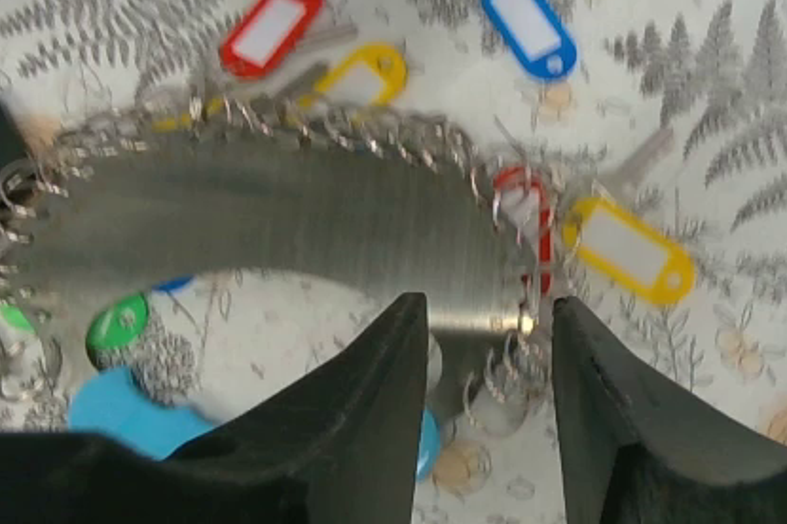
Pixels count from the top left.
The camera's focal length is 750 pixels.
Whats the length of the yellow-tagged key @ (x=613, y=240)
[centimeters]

Around 4.8 centimeters

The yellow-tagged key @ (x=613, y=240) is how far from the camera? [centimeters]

Around 25.6 centimeters

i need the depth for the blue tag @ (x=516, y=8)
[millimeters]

Around 280 millimeters

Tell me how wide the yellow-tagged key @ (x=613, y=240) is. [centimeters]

Around 2.1 centimeters

